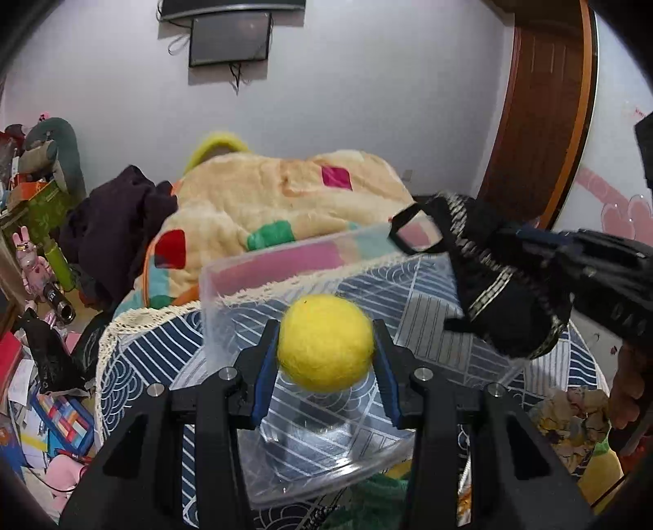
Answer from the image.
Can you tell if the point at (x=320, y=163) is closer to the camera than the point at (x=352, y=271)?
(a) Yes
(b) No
(b)
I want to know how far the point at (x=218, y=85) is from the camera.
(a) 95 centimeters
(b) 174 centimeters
(a)
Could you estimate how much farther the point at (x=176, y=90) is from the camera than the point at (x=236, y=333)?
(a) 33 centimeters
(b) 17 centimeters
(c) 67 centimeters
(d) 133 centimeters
(c)
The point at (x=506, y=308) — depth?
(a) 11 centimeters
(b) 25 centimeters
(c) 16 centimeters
(a)
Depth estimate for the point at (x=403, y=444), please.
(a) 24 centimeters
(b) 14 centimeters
(b)
